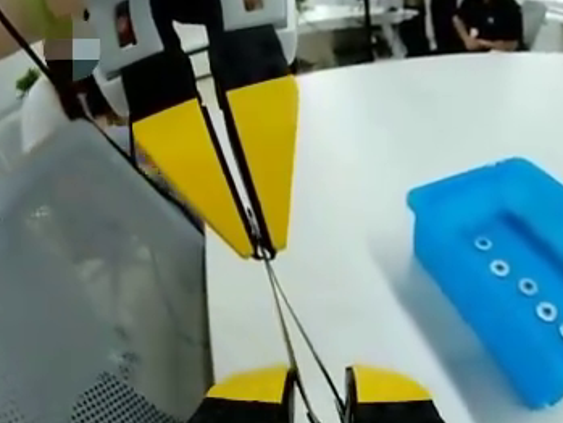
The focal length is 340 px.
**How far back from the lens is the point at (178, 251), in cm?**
28.6 centimeters

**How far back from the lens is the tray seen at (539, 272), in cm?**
19.8 centimeters

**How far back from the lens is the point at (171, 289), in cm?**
25.7 centimeters

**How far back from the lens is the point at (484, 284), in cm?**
15.8 centimeters

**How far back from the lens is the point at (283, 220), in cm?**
9.1 centimeters

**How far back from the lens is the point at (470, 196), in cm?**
23.6 centimeters

